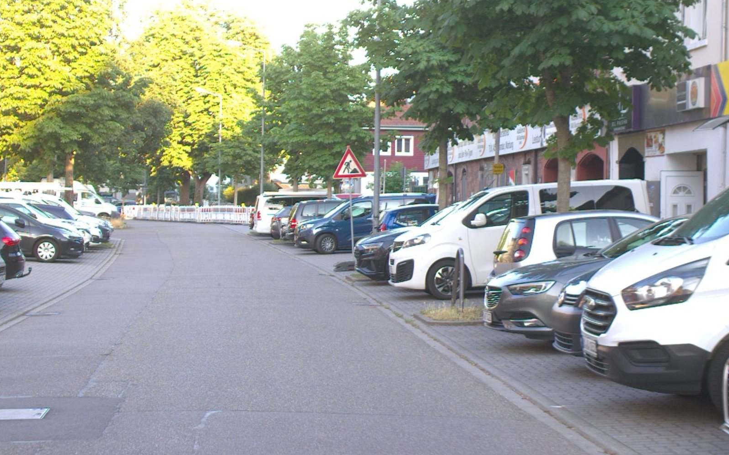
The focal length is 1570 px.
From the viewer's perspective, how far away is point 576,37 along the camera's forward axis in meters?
19.7

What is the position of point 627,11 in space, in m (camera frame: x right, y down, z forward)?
(3.43, -2.80, 20.43)

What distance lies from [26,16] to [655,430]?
144 feet

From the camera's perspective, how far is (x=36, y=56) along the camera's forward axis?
2008 inches

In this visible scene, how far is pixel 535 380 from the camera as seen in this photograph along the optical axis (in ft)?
49.2

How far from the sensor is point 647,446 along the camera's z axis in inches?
425

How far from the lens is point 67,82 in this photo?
5167cm

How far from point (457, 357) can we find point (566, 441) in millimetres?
6271

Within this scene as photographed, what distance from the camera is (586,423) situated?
473 inches

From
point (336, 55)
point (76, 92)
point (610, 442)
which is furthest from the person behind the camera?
point (336, 55)

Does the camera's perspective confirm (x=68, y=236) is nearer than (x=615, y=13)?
No

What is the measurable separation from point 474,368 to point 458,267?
392 inches

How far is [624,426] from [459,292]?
14485 mm

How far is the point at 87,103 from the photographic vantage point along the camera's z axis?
51.3 meters

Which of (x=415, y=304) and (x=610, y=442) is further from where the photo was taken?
(x=415, y=304)

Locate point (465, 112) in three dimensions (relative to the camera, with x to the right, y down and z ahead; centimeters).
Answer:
(207, -236, 3226)

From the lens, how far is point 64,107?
51.4 meters

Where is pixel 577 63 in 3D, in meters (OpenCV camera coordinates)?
(2.71, -2.08, 19.94)

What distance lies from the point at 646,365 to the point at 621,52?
9.41 m

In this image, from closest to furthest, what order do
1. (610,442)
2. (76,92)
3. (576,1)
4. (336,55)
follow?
(610,442) < (576,1) < (76,92) < (336,55)

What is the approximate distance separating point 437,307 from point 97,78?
29.5 metres

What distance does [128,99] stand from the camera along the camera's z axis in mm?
54470

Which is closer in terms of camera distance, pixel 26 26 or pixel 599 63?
pixel 599 63
